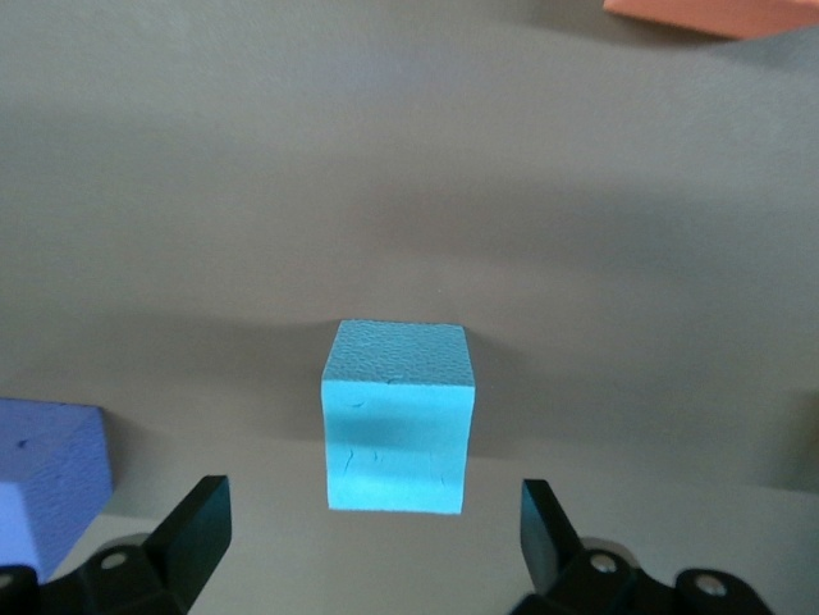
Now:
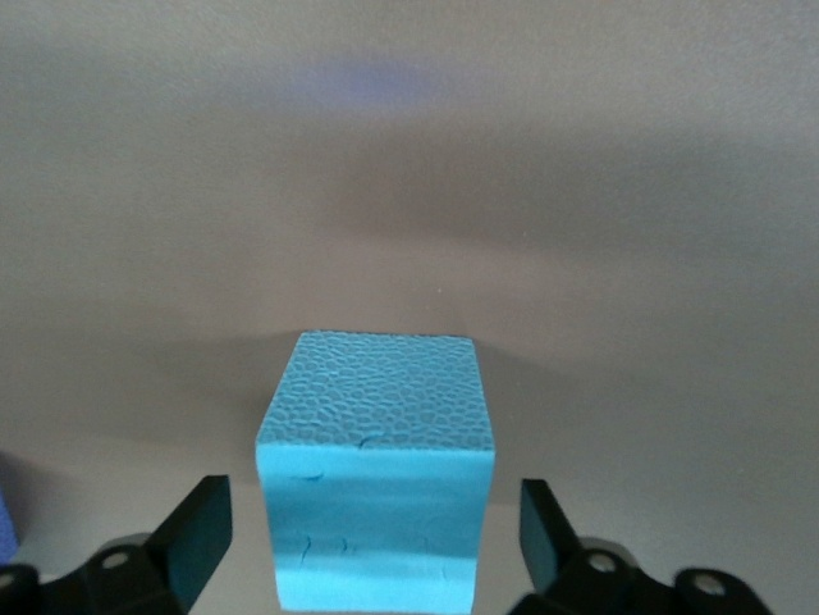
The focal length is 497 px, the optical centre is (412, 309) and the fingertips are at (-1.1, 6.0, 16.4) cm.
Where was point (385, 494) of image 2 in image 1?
[403, 418]
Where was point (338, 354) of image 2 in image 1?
[369, 333]
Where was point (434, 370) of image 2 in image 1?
[436, 344]
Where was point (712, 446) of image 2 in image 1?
[643, 410]
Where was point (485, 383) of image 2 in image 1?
[472, 359]
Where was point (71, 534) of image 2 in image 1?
[155, 482]
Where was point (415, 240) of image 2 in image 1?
[423, 255]
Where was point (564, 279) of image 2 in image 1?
[528, 285]
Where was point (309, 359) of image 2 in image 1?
[349, 336]
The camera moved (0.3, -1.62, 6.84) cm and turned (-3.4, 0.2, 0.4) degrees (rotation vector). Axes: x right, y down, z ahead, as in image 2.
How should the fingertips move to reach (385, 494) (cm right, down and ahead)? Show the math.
In image 1: (403, 418)
Lens distortion: small
Corrected for the turn = (403, 418) rotated by (3.4, -0.2, -0.4) degrees = (402, 388)
Parallax in y = 388 − 494 = -106 px
Pixels from centre = 388 − 309 = 79 px
Depth = (focal length × move down − pixels from centre × move ahead) ÷ parallax = (497 × (-1.62) − 79 × 6.84) ÷ (-106) = (-805.14 − 540.36) ÷ (-106) = -1345.5 ÷ (-106) = 12.7 cm
Right of the camera = (x − centre x) × depth ÷ focal length = (385 − 412) × 12.7 ÷ 497 = -0.7 cm
Down from the camera = (y − centre y) × depth ÷ focal length = (494 − 309) × 12.7 ÷ 497 = 4.7 cm
From the fingertips = (right, down, depth) − fingertips = (-0.7, 4.7, 12.7) − (-1.1, 6.0, 16.4) = (0.4, -1.3, -3.7) cm
Between the fingers? maybe
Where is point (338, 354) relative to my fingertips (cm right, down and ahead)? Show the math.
In image 1: (369, 333)
Lens distortion: small
Corrected for the turn = (369, 333) rotated by (3.4, -0.2, -0.4) degrees = (367, 304)
Parallax in y = 304 − 354 = -50 px
Pixels from centre = 304 − 309 = -5 px
Depth = (focal length × move down − pixels from centre × move ahead) ÷ parallax = (497 × (-1.62) − (-5) × 6.84) ÷ (-50) = (-805.14 − (-34.2)) ÷ (-50) = -770.94 ÷ (-50) = 15.4 cm
Right of the camera = (x − centre x) × depth ÷ focal length = (338 − 412) × 15.4 ÷ 497 = -2.3 cm
Down from the camera = (y − centre y) × depth ÷ focal length = (354 − 309) × 15.4 ÷ 497 = 1.4 cm
From the fingertips = (right, down, depth) − fingertips = (-2.3, 1.4, 15.4) − (-1.1, 6.0, 16.4) = (-1.2, -4.6, -1.0) cm
Between the fingers? no
